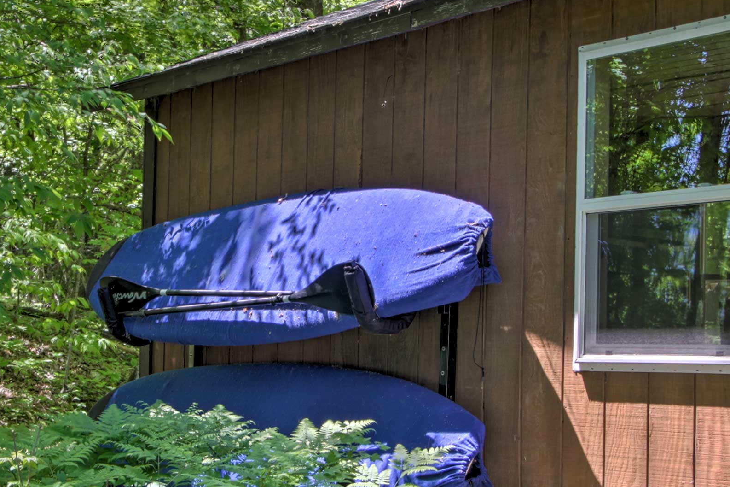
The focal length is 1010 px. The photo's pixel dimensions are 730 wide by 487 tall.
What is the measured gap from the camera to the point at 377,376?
5.33 metres

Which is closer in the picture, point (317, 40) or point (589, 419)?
point (589, 419)

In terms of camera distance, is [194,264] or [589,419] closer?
[589,419]

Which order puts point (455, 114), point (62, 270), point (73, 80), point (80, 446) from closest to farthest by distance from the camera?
point (80, 446)
point (455, 114)
point (73, 80)
point (62, 270)

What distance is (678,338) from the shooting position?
441 cm

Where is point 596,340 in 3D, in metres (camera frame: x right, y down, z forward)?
(1.05, 0.45, 4.67)

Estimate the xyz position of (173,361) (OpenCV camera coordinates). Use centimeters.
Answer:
(-128, 79, 665)

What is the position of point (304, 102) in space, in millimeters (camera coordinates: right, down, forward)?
(-374, -835, 6139)

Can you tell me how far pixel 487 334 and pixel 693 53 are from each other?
1583 mm

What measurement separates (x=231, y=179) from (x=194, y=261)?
76cm

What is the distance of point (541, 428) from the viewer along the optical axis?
15.7 feet

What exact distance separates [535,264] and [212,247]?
6.54 feet

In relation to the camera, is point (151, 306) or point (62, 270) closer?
point (151, 306)

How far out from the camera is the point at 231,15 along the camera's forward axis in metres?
11.6

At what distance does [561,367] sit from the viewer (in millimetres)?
4753

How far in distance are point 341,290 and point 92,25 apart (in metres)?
4.97

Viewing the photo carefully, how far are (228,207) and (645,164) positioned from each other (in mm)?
2658

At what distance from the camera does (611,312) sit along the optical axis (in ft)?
15.3

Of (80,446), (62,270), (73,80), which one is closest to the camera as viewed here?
(80,446)

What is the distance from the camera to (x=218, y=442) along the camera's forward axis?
419 centimetres

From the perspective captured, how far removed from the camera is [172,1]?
10329 mm

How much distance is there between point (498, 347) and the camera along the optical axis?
4.99 metres

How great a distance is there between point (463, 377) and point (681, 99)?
165 centimetres
